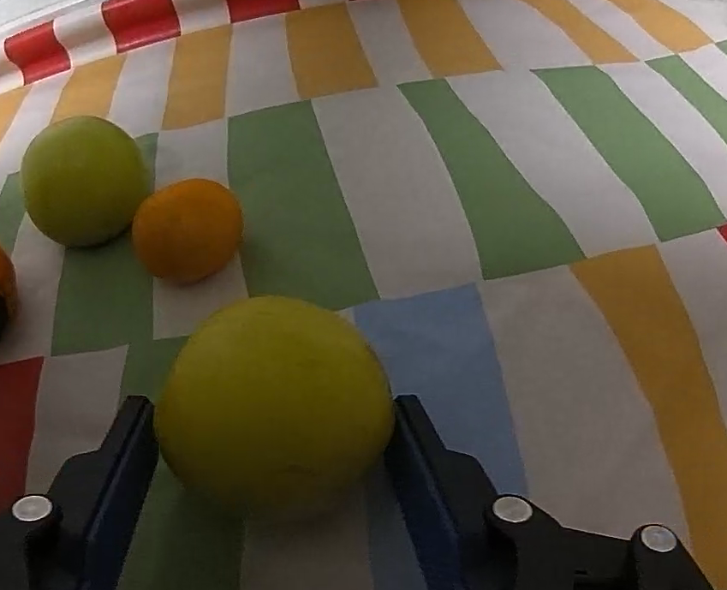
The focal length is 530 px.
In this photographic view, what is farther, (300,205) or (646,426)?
(300,205)

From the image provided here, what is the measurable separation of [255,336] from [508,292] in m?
0.086

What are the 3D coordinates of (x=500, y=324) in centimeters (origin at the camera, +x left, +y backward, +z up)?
(-4.0, -15.0, -0.9)

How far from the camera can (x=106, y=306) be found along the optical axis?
0.530 feet

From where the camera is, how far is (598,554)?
0.075 meters

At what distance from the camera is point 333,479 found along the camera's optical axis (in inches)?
3.89

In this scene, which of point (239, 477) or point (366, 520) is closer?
point (239, 477)

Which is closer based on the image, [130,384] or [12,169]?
[130,384]

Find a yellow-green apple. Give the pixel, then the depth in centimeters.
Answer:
(272, 405), 9.4 centimeters

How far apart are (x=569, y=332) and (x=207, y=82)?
0.207 m

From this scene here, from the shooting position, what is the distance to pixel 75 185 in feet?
0.512

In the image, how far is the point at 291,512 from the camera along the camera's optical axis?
10.1 centimetres

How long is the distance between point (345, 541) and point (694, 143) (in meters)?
0.210

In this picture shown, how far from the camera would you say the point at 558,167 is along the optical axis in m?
0.189

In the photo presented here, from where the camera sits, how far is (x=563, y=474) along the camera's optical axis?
4.80 inches

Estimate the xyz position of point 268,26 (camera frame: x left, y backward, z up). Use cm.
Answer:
(5.2, -27.9, 15.8)

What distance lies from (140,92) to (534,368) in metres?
0.235

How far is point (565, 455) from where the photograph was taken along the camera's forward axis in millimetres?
125
